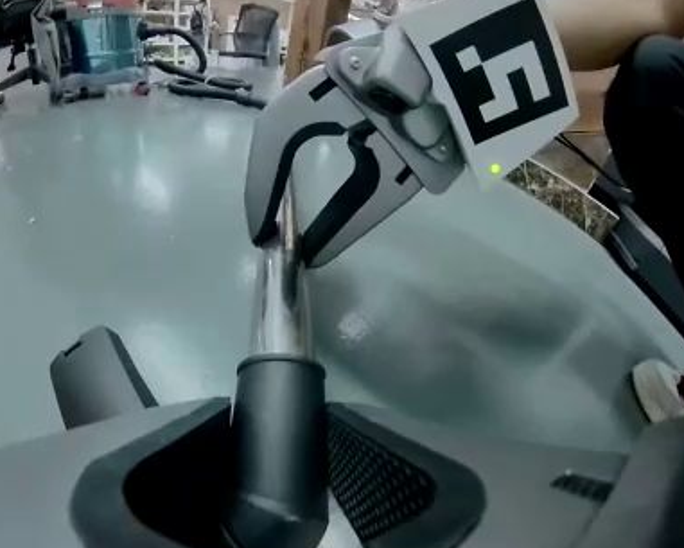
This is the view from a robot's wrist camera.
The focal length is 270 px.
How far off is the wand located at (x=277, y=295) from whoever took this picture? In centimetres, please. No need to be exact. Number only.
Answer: 13
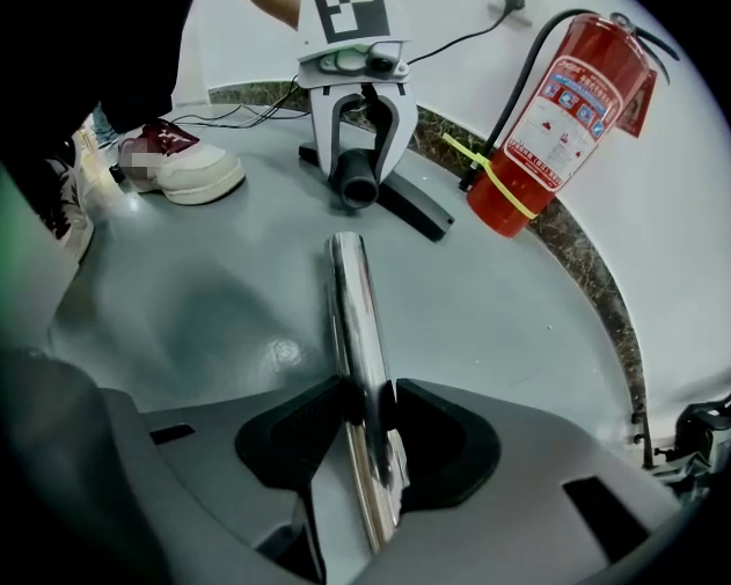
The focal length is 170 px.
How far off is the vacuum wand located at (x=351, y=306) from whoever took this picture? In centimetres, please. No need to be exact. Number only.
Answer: 11
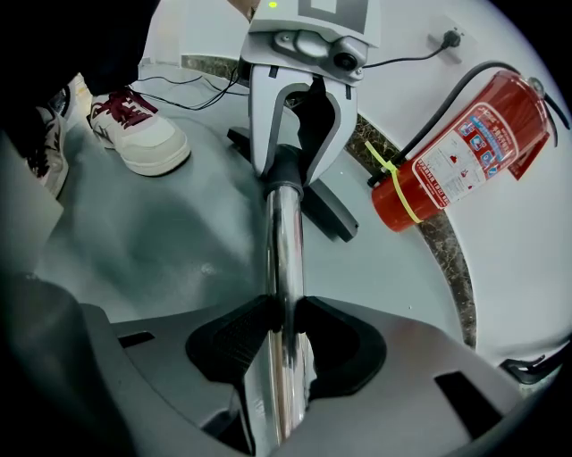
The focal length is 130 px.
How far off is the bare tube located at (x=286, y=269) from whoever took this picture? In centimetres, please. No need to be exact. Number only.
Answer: 10
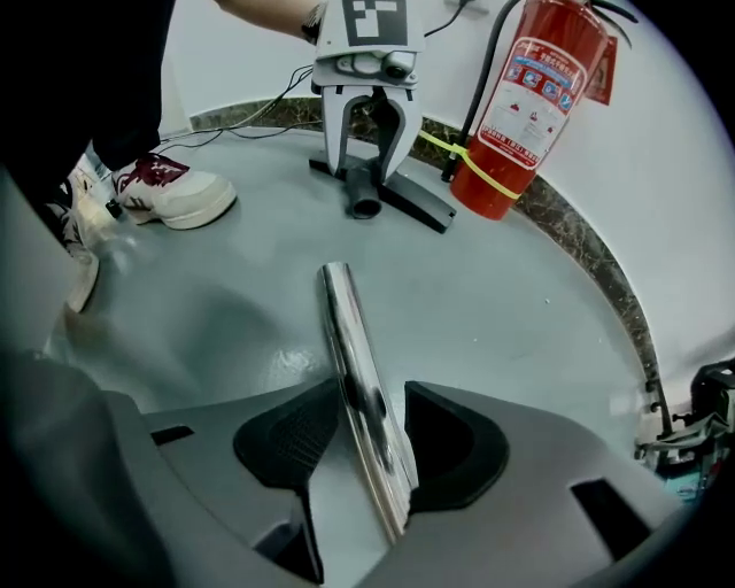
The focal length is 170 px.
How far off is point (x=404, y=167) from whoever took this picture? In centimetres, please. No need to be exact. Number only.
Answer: 32
